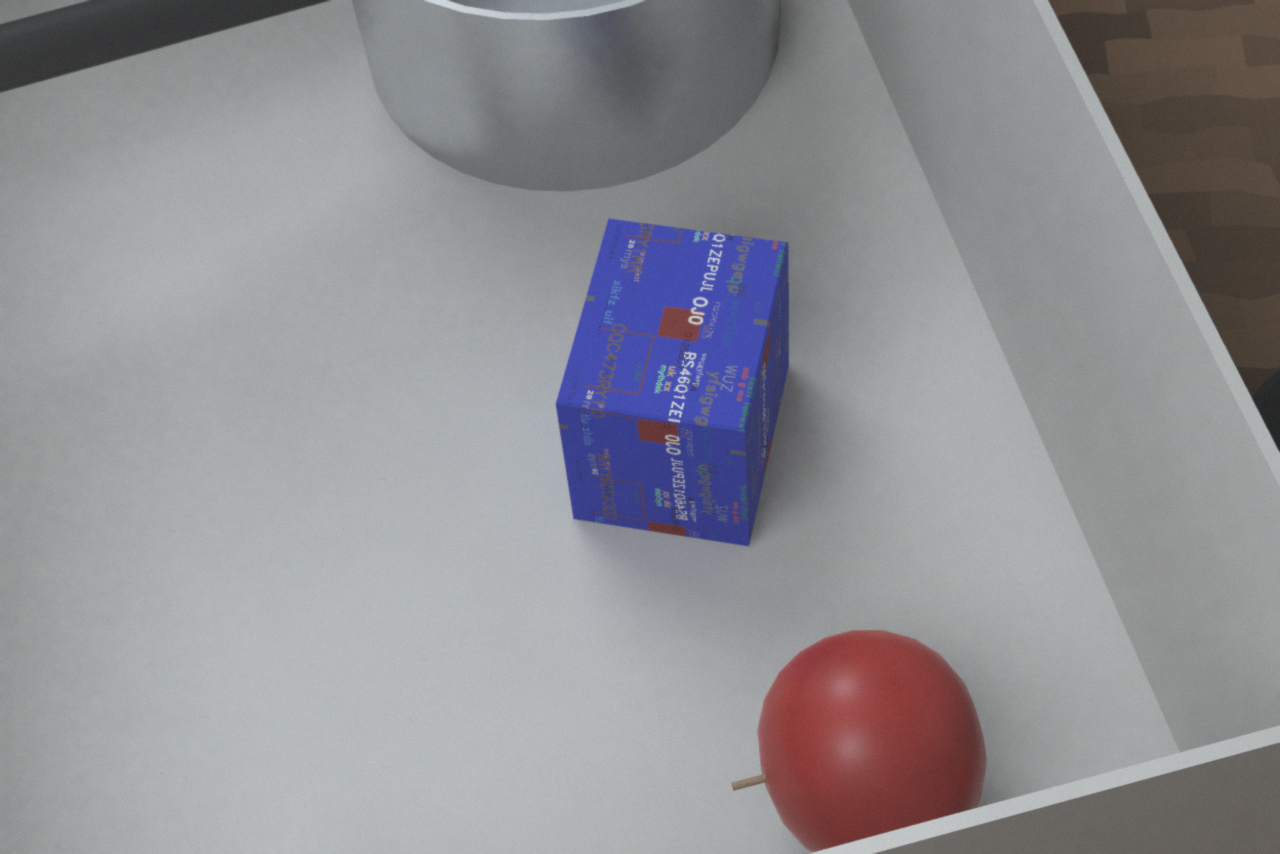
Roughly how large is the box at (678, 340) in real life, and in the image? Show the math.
Physical size ~ 10.3 cm
Edge pixels: (649, 530), (696, 230)
Apparent size = sqrt((696 - 649)**2 + (530 - 230)**2) = 304 px
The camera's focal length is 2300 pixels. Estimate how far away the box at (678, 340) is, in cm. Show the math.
Depth = focal length * physical size / apparent size = 2300 * 10.3 / 304 = 77.9 cm
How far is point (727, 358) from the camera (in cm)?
73.6
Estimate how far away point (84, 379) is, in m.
0.835
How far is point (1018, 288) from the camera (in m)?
0.778
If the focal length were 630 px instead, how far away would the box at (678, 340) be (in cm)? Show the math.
Depth = focal length * physical size / apparent size = 630 * 10.3 / 304 = 21.3 cm
